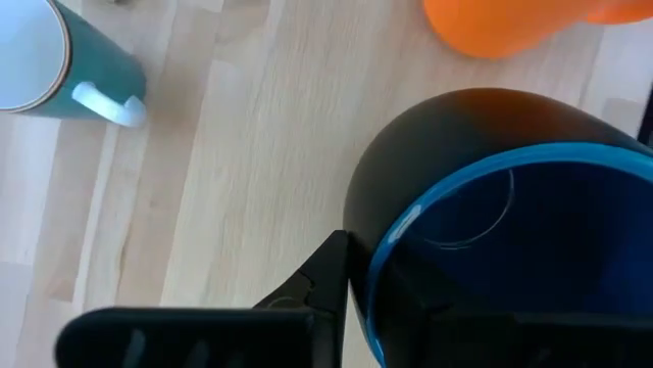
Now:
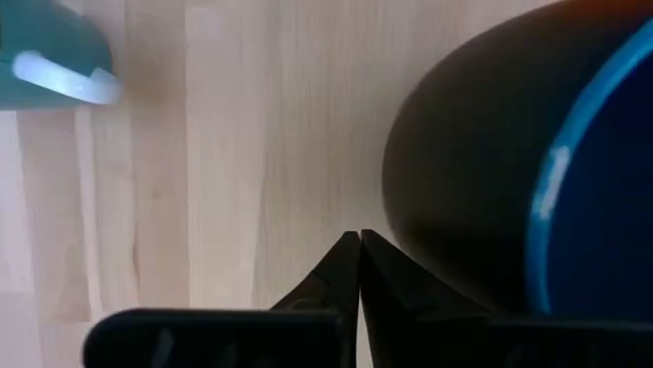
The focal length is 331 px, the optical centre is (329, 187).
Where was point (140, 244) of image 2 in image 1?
[131, 243]
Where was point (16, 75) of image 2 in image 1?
[73, 97]
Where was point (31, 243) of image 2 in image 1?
[42, 225]
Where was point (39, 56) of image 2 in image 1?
[93, 87]
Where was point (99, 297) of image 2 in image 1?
[85, 283]
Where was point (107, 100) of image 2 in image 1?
[133, 124]
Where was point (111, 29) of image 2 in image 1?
[151, 68]
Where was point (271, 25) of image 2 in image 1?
[275, 85]
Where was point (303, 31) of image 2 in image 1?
[299, 94]
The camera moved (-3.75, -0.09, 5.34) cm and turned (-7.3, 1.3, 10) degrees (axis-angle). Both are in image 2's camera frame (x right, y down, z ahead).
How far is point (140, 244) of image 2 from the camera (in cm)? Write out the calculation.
Same point in image 1: (131, 243)
Lens distortion: small
Corrected for the turn = (131, 243) rotated by (7.3, -1.3, -10) degrees = (134, 235)
Disparity in y = 235 - 244 = -9 px, too small to triangulate
Depth by eye ≈ 30.5 cm
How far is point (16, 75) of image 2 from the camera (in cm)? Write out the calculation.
Same point in image 1: (73, 97)
Lens distortion: small
Corrected for the turn = (73, 97) rotated by (7.3, -1.3, -10) degrees = (35, 98)
Disparity in y = 98 - 75 = 23 px
Pixels from centre = 98 - 187 = -89 px
Depth = (focal length × move down - pixels from centre × move ahead) / disparity = (331 × (-0.09) - (-89) × 5.34) / 23 = (-29.79 - (-475.26)) / 23 = 445.47 / 23 = 19.4 cm
